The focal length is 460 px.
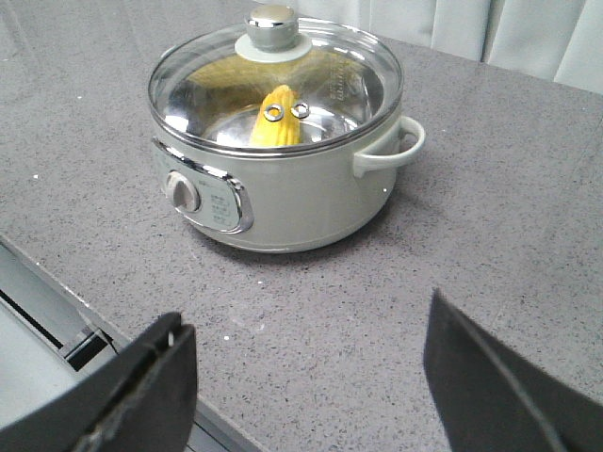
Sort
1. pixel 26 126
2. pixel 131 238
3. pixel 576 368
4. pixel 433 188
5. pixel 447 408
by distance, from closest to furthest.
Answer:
pixel 447 408, pixel 576 368, pixel 131 238, pixel 433 188, pixel 26 126

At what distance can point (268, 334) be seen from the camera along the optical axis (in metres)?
0.399

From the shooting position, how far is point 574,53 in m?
0.634

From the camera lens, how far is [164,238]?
0.483 m

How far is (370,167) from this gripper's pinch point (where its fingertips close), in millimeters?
275

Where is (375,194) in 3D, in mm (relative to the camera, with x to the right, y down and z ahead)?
(71, -19, 431)

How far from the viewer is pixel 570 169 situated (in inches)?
21.06

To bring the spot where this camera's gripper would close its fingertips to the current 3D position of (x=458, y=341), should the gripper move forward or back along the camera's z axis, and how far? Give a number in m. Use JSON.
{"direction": "back", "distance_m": 0.023}

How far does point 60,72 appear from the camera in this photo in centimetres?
74.4

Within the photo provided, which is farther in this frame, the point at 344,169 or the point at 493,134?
the point at 493,134

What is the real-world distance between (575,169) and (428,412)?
13.84 inches

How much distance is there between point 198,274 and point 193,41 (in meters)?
0.243

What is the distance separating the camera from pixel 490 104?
2.082 ft

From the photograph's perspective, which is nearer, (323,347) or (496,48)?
(323,347)

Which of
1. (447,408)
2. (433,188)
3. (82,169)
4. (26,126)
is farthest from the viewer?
(26,126)

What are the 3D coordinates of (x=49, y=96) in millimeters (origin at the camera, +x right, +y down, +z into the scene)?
(-370, -176, 695)

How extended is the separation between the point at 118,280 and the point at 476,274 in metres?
0.339

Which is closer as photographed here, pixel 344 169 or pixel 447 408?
pixel 447 408

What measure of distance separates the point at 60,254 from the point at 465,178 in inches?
17.44

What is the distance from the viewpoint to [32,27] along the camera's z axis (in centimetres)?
87.2

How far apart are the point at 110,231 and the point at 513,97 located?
0.549 meters

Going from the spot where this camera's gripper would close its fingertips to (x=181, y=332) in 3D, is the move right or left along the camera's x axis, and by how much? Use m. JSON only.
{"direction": "left", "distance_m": 0.029}

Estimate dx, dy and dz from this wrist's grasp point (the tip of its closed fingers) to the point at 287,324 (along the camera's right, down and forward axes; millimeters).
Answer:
(-12, 64, 289)

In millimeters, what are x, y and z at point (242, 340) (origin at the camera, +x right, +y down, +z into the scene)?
(-48, 107, 396)

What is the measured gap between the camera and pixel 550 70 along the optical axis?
67.2cm

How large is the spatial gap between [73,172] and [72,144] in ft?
0.202

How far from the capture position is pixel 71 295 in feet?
1.451
